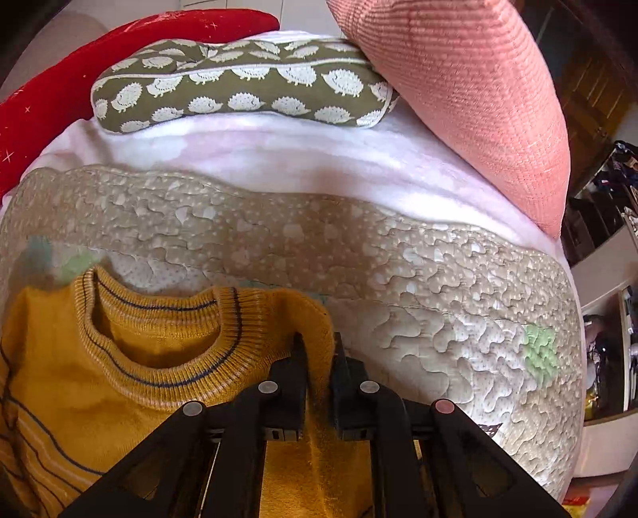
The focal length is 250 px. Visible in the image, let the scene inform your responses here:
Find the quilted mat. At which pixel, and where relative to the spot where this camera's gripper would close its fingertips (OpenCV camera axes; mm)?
[399, 271], offset (60, -39, 41)

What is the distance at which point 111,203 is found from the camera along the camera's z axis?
15.7 centimetres

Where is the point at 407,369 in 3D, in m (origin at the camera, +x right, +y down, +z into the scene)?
(0.058, 0.059, 0.136)

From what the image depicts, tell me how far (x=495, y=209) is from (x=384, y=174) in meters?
0.15

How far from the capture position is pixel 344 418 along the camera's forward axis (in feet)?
0.22

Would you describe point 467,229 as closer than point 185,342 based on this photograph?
No

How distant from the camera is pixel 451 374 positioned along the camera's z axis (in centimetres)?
13.5

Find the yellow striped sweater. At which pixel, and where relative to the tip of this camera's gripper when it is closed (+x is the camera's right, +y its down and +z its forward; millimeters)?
(132,371), offset (-103, 18, -28)

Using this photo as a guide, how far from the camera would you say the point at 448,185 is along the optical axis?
237 millimetres

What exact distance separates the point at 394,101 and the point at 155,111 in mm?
290

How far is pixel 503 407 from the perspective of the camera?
120 millimetres

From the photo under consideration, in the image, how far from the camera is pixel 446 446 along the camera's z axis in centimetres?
4.8

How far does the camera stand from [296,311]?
0.12m

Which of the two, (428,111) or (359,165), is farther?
(359,165)

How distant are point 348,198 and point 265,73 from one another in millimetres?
172

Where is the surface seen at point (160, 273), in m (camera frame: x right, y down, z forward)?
(-0.104, -0.001, 0.142)

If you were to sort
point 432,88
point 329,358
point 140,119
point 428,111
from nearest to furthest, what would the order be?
point 329,358, point 432,88, point 428,111, point 140,119

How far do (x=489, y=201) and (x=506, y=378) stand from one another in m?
0.21

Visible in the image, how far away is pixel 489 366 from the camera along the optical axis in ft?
0.46
